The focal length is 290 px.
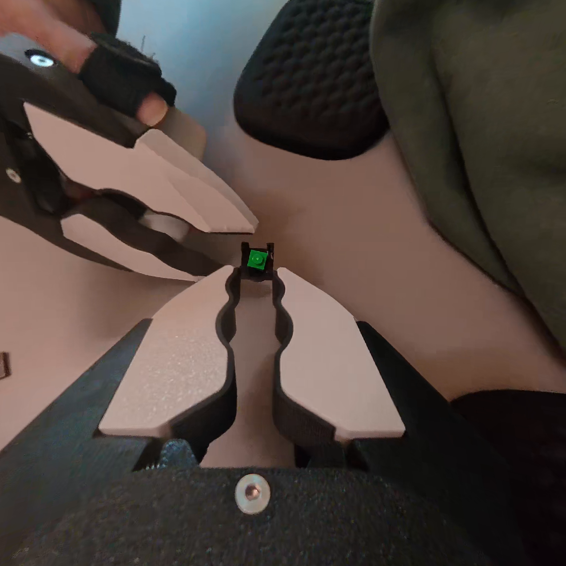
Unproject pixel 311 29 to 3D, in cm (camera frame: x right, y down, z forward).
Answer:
(2.3, -22.0, 26.4)

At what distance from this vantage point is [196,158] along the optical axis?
0.383 feet

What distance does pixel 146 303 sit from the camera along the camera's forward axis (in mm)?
189

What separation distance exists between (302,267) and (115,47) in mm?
146

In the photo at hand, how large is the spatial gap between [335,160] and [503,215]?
0.390 ft

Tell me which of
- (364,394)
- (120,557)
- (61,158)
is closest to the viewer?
(120,557)

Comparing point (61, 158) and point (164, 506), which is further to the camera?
point (61, 158)

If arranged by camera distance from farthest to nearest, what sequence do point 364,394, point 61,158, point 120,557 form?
1. point 61,158
2. point 364,394
3. point 120,557

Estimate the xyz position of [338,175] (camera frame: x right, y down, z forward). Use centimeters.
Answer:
(4.2, -8.3, 23.5)

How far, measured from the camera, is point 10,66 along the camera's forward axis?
8.8cm

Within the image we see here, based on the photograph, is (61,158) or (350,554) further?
(61,158)

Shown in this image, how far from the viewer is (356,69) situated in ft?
0.815

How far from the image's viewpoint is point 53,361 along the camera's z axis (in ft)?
0.564

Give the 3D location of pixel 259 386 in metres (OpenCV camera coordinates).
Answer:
(-0.015, 0.063, 0.175)

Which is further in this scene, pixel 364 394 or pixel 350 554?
pixel 364 394

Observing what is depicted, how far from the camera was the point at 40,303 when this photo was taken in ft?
0.606

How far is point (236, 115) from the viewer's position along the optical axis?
24.4cm

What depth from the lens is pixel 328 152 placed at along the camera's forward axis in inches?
9.20

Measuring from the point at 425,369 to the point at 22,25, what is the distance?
0.260 m

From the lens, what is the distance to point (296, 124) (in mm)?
229

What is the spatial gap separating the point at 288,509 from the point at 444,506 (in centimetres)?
2.8

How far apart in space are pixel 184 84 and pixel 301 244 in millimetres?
189
